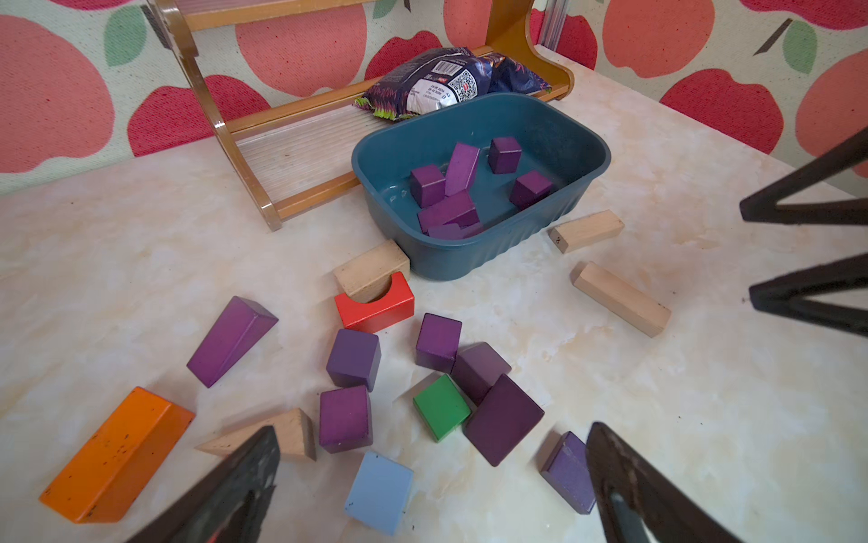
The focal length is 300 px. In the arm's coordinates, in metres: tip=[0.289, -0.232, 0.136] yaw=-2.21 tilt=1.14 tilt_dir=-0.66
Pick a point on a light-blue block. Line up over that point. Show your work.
Light-blue block: at (378, 496)
Spot straight below the gripper: (419, 481)
Error right in the picture: about -0.023 m
Error up in the picture: about -0.010 m
Picture right, in the arm's axes = (cos(yaw), sin(yaw)) = (cos(-2.21), sin(-2.21)) = (-0.597, -0.803)
Picture up, in the arm's axes = (-sin(yaw), cos(yaw)) = (0.803, -0.597)
Move = error right * picture right + error up * picture up = -0.023 * (-0.597, -0.803) + (-0.010) * (0.803, -0.597) = (0.006, 0.024) m
Target = tip + move = (0.289, -0.232) + (0.006, 0.024) = (0.295, -0.208) m
Length of the move = sqrt(0.006^2 + 0.024^2) = 0.025 m
Lined up before the move (within 0.02 m)? 0.025 >= 0.02, so no
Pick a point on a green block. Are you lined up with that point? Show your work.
Green block: at (441, 406)
Spot straight below the gripper: (419, 481)
Error right in the picture: about 0.014 m
Error up in the picture: about 0.039 m
Picture right, in the arm's axes = (cos(yaw), sin(yaw)) = (cos(-2.21), sin(-2.21)) = (-0.597, -0.803)
Picture up, in the arm's axes = (-sin(yaw), cos(yaw)) = (0.803, -0.597)
Move = error right * picture right + error up * picture up = 0.014 * (-0.597, -0.803) + 0.039 * (0.803, -0.597) = (0.023, -0.035) m
Target = tip + move = (0.289, -0.232) + (0.023, -0.035) = (0.312, -0.267) m
Length of the move = sqrt(0.023^2 + (-0.035)^2) = 0.042 m
Lined up (within 0.02 m)? 0.042 >= 0.02, so no
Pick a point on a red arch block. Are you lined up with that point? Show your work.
Red arch block: at (375, 315)
Spot straight below the gripper: (419, 481)
Error right in the picture: about -0.036 m
Error up in the picture: about 0.097 m
Picture right, in the arm's axes = (cos(yaw), sin(yaw)) = (cos(-2.21), sin(-2.21)) = (-0.597, -0.803)
Picture up, in the arm's axes = (-sin(yaw), cos(yaw)) = (0.803, -0.597)
Move = error right * picture right + error up * picture up = -0.036 * (-0.597, -0.803) + 0.097 * (0.803, -0.597) = (0.099, -0.029) m
Target = tip + move = (0.289, -0.232) + (0.099, -0.029) = (0.388, -0.261) m
Length of the move = sqrt(0.099^2 + (-0.029)^2) = 0.103 m
Lined up (within 0.02 m)? 0.103 >= 0.02, so no
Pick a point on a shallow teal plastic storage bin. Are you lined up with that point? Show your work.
Shallow teal plastic storage bin: at (565, 151)
Spot straight below the gripper: (419, 481)
Error right in the picture: about 0.158 m
Error up in the picture: about 0.283 m
Picture right, in the arm's axes = (cos(yaw), sin(yaw)) = (cos(-2.21), sin(-2.21)) = (-0.597, -0.803)
Picture up, in the arm's axes = (-sin(yaw), cos(yaw)) = (0.803, -0.597)
Move = error right * picture right + error up * picture up = 0.158 * (-0.597, -0.803) + 0.283 * (0.803, -0.597) = (0.133, -0.296) m
Target = tip + move = (0.289, -0.232) + (0.133, -0.296) = (0.422, -0.528) m
Length of the move = sqrt(0.133^2 + (-0.296)^2) = 0.325 m
Lined up (within 0.02 m)? 0.325 >= 0.02, so no
